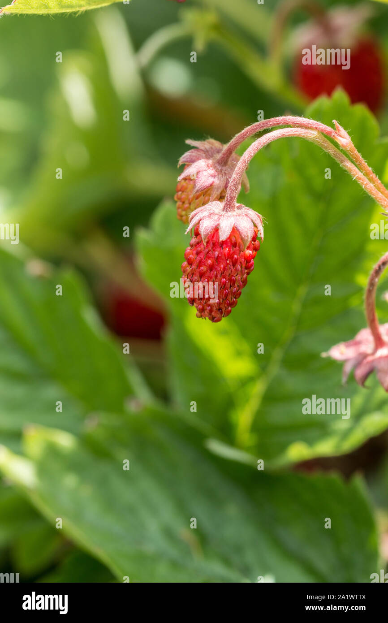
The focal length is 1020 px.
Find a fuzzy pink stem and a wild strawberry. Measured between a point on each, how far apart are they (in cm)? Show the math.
Fuzzy pink stem: pixel (273, 124), depth ≈ 14.9 cm
Wild strawberry: pixel (220, 257), depth ≈ 15.3 cm
Gap across the image ≈ 2.1 cm
Depth gap = 15.3 - 14.9 = 0.4 cm
Total distance = √(gap across the image² + depth gap²) = √(2.1² + 0.4²) = 2.1 cm
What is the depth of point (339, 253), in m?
0.19
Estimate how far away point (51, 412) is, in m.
0.23
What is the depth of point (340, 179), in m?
0.18
